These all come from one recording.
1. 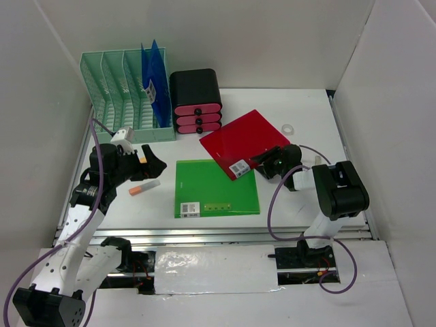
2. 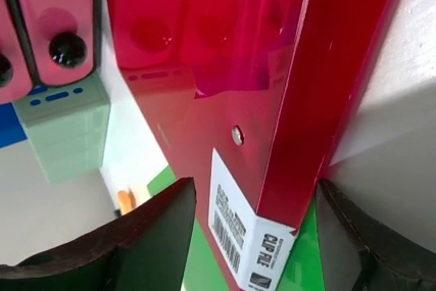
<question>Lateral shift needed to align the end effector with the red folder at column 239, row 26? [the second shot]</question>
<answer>0.5 centimeters to the left</answer>
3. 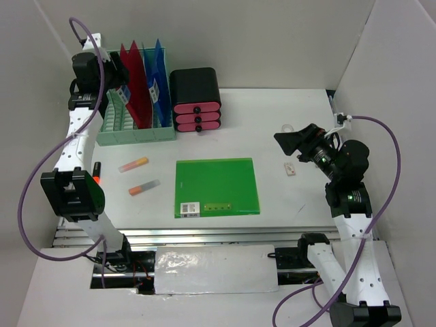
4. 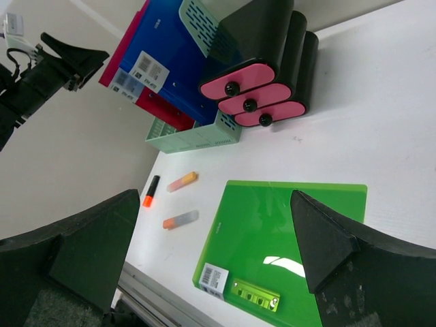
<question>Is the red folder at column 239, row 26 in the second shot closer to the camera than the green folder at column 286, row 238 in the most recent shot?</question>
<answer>yes</answer>
